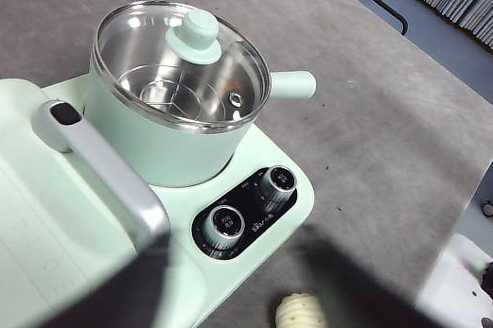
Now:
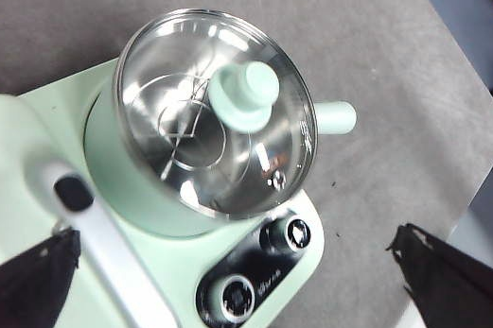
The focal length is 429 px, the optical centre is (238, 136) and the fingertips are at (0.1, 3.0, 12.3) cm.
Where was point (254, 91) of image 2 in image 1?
[197, 24]
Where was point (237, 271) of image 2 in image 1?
[226, 204]
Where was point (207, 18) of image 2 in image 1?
[160, 9]
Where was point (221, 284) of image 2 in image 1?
[211, 211]
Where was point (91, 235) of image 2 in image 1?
[80, 141]
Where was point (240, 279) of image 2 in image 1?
[229, 208]
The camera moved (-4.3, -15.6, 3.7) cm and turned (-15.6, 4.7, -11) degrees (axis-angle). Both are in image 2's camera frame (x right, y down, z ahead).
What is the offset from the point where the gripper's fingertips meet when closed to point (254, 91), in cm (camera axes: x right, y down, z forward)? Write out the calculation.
Match in image 1: (197, 24)
Lens distortion: small
Without the rotation = (197, 24) rotated by (15.6, -4.7, 11) degrees = (191, -126)
Parallax in y = -126 - 91 = -217 px
Pixels from centre = -126 - 136 = -262 px
Depth = (focal length * move down - pixels from centre * move ahead) / parallax = (429 * (-15.6) - (-262) * 3.7) / (-217) = (-6692.4 - (-969.4)) / (-217) = -5723 / (-217) = 26.4 cm
Right of the camera = (x - centre x) * depth / focal length = (254 - 238) * 26.4 / 429 = 1.0 cm
Down from the camera = (y - centre y) * depth / focal length = (91 - 136) * 26.4 / 429 = -2.8 cm
From the fingertips = (right, down, depth) - fingertips = (1.0, -2.8, 26.4) - (0.1, 3.0, 12.3) = (0.9, -5.8, 14.1) cm
Between the fingers? no
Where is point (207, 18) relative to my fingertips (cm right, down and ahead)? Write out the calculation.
Match in image 1: (160, 9)
Lens distortion: small
Without the rotation = (160, 9) rotated by (15.6, -4.7, 11) degrees = (152, -155)
Parallax in y = -155 - 18 = -173 px
Pixels from centre = -155 - 136 = -291 px
Depth = (focal length * move down - pixels from centre * move ahead) / parallax = (429 * (-15.6) - (-291) * 3.7) / (-173) = (-6692.4 - (-1076.7)) / (-173) = -5615.7 / (-173) = 32.5 cm
Right of the camera = (x - centre x) * depth / focal length = (207 - 238) * 32.5 / 429 = -2.3 cm
Down from the camera = (y - centre y) * depth / focal length = (18 - 136) * 32.5 / 429 = -8.9 cm
From the fingertips = (right, down, depth) - fingertips = (-2.3, -8.9, 32.5) - (0.1, 3.0, 12.3) = (-2.4, -11.9, 20.2) cm
Between the fingers? no
